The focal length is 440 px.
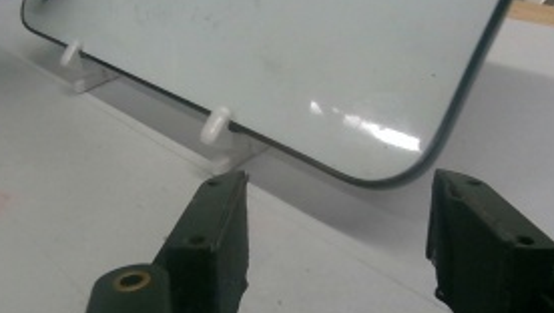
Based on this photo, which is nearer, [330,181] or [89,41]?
[330,181]

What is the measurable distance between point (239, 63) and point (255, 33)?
0.019 metres

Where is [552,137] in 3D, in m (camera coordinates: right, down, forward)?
(0.164, -0.011, 0.250)

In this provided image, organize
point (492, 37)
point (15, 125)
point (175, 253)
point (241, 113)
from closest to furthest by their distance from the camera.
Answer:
point (175, 253) → point (492, 37) → point (241, 113) → point (15, 125)

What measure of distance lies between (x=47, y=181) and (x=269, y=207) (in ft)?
0.470

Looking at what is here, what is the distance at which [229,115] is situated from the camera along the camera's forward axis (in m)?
0.239

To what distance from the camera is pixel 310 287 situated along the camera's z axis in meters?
0.189

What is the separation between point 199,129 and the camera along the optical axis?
296 millimetres

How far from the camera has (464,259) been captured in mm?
84

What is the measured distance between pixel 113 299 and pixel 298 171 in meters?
0.189

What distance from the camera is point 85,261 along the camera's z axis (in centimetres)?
21.7

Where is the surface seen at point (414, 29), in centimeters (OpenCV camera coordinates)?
(6.2, -5.7, 19.7)

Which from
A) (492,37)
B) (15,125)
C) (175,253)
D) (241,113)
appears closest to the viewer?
(175,253)

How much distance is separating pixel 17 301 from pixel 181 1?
0.198 metres

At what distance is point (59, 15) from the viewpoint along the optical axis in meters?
0.369

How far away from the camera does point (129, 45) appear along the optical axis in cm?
30.8

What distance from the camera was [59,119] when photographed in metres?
0.328

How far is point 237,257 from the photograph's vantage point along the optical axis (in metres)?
0.089

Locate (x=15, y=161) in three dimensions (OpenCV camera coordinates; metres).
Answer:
(-0.171, 0.004, 0.293)

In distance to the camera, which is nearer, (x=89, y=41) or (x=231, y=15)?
(x=231, y=15)

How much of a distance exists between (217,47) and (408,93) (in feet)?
0.399

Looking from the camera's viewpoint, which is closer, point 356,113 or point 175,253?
point 175,253

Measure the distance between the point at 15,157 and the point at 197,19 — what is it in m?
0.152
